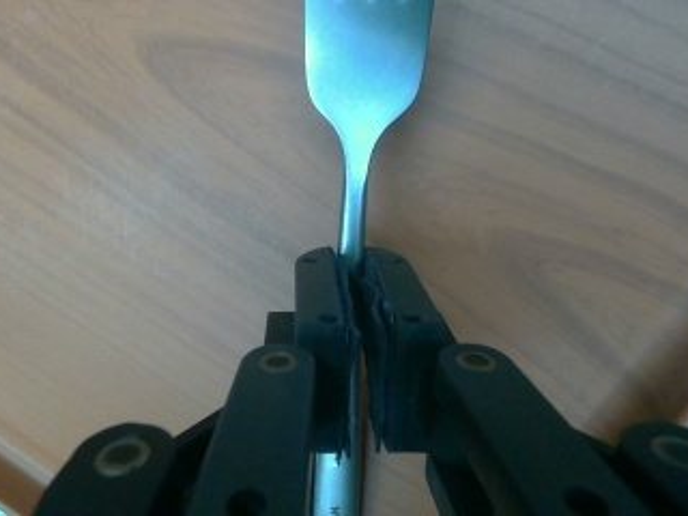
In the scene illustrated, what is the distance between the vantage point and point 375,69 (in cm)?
8.2

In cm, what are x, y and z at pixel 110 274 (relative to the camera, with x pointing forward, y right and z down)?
(13.2, -6.9, 0.5)

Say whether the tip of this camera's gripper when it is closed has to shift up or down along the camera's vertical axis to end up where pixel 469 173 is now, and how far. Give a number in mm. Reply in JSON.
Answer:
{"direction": "up", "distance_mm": 26}

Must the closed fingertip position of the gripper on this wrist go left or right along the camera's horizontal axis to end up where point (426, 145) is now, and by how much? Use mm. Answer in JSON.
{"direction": "right", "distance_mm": 19}

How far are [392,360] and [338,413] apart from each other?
12 mm

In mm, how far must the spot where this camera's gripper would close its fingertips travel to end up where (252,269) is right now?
28

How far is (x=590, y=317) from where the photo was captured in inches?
4.44

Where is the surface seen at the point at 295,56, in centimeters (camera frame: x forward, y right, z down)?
(11.2, -1.2, -4.9)

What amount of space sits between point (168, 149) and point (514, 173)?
0.087 meters

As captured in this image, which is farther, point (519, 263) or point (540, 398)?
point (519, 263)

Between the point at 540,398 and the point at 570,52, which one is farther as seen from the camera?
the point at 570,52

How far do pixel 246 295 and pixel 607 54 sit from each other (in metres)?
0.101

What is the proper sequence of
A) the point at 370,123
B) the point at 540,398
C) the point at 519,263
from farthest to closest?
the point at 519,263 → the point at 370,123 → the point at 540,398

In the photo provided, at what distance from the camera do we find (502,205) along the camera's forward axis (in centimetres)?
11.1

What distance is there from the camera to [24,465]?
5.94 inches

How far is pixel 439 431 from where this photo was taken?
73 mm

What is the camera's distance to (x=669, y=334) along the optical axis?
4.33 inches

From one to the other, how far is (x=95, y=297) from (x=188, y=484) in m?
0.095

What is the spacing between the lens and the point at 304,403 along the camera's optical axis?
0.200ft

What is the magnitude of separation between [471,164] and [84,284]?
114 millimetres

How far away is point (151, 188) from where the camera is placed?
0.410 feet

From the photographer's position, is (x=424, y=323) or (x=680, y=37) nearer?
(x=424, y=323)

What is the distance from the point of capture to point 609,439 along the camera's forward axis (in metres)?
0.117

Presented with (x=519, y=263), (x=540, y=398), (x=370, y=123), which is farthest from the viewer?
(x=519, y=263)

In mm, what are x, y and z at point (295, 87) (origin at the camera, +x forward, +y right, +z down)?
(114, -12, -42)

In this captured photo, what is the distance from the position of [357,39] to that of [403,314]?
0.047 m

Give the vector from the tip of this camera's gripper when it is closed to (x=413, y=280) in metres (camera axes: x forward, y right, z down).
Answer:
(-0.027, 0.013, -0.002)
